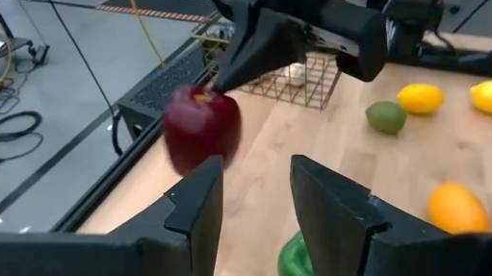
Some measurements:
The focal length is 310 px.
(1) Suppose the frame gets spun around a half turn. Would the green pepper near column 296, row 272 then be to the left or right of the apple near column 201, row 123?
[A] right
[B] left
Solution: B
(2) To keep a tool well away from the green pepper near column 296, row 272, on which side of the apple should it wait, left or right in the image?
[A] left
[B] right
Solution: A
